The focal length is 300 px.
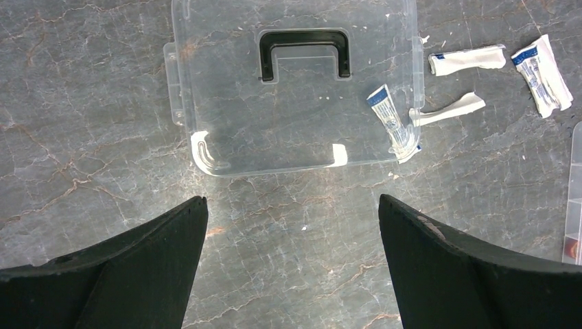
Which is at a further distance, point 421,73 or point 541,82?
point 541,82

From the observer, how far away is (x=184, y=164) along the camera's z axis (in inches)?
10.76

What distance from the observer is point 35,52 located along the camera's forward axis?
0.240 metres

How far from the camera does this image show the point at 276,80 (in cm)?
25.9

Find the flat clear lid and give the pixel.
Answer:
[288,96]

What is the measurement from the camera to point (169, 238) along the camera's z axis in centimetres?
10.4

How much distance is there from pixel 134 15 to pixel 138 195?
0.515ft

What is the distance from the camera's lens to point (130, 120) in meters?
0.260

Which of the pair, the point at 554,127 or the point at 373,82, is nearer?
the point at 373,82

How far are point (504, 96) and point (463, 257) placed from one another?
0.330 metres

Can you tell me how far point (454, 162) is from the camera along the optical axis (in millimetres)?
325

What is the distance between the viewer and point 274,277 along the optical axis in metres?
0.305

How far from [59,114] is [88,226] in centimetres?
10.1

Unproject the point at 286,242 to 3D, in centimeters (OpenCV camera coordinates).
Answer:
(-0.9, 7.8, 30.2)

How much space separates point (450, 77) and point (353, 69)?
0.356 ft

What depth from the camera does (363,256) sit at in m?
0.320

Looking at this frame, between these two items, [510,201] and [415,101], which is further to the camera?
[510,201]

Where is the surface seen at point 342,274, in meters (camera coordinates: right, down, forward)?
(0.050, 0.117, 0.318)
